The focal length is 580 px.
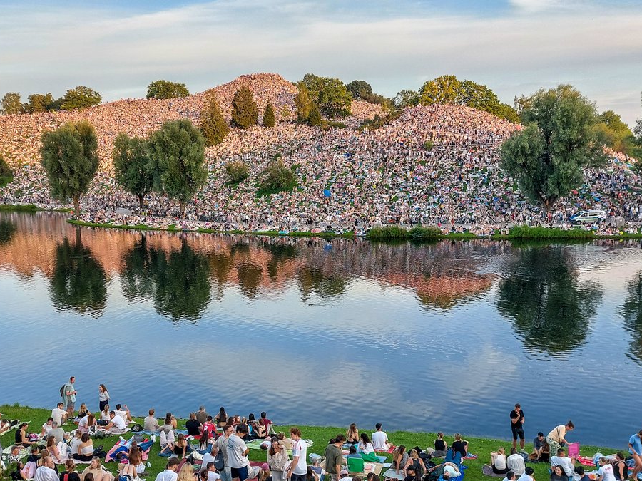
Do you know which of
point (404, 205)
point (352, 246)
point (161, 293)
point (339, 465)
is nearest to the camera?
point (339, 465)

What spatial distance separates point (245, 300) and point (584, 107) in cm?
5189

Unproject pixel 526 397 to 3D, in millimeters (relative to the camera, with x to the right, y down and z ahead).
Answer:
(8995, 6906, 26144)

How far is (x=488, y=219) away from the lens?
2899 inches

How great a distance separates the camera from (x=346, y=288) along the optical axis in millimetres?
46598

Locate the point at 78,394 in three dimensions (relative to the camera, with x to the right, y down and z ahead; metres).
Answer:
(-11.34, 7.20, 26.69)

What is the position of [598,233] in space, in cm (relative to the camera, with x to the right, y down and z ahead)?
(3090, -79, 6684)

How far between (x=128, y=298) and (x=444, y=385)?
26936 mm

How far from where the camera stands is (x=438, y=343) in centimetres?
3360

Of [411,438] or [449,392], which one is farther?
[449,392]

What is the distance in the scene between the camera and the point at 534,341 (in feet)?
111

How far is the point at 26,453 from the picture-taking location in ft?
61.6

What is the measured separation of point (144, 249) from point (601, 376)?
162 ft

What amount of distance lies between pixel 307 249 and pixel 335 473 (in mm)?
47224

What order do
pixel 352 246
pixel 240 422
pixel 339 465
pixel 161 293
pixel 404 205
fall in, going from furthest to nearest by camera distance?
pixel 404 205 > pixel 352 246 > pixel 161 293 > pixel 240 422 > pixel 339 465

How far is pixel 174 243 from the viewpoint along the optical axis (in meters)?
68.7

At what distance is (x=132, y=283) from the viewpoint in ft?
161

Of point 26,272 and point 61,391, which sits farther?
point 26,272

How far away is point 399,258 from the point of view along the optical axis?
58.6 m

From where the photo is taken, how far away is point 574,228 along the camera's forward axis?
6747 cm

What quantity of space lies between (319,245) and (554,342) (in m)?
35.4

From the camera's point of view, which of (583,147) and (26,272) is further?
(583,147)

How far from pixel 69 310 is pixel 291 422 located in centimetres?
2453
